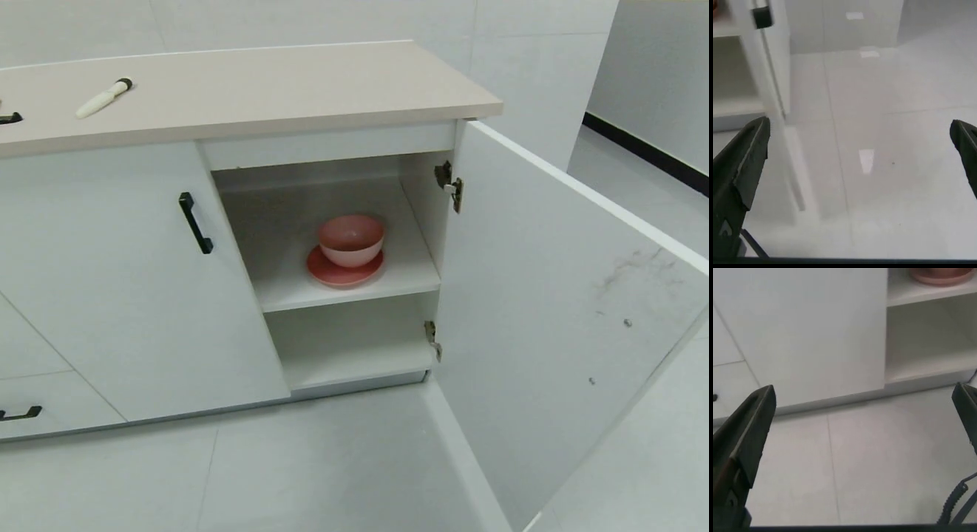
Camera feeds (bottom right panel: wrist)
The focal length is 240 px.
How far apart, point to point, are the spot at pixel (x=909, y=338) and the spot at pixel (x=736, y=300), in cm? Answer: Straight line: 64 centimetres.
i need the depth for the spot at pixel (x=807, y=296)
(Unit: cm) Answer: About 55 centimetres.
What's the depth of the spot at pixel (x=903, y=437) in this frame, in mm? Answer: It's roughly 825 millimetres from the lens.
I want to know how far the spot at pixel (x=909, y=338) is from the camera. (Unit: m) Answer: 0.94 metres.
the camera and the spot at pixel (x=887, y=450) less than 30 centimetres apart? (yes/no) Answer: no
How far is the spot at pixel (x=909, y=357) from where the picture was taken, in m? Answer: I'd estimate 0.88 metres.
